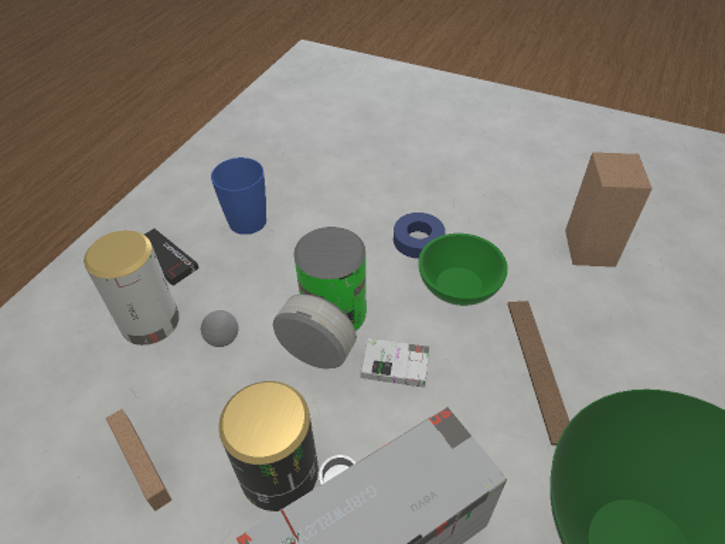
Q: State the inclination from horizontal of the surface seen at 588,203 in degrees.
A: 89°
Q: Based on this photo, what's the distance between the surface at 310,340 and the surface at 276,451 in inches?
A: 6.1 inches
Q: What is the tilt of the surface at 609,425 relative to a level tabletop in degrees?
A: 66°
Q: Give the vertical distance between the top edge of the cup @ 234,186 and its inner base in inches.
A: 3.1 inches
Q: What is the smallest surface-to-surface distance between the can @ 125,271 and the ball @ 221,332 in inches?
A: 1.5 inches
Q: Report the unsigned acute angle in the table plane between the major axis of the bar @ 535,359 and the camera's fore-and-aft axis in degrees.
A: 4°
